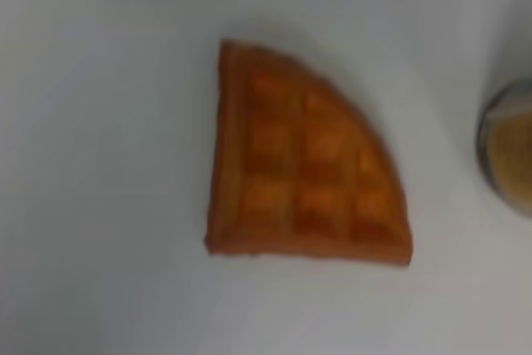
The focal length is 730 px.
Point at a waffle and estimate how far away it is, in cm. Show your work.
Position in the image: (306, 184)
Edge pixels: (308, 255), (321, 77)
Span in the image = √((321 − 308)² + (255 − 77)²) = 178 px
Physical span ≈ 6.8 cm
Depth = focal length × physical span / span in the image = 730 × 6.8 / 178 = 27.9 cm
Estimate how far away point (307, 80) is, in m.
0.282
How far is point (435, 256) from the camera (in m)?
0.292
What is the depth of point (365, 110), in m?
0.304
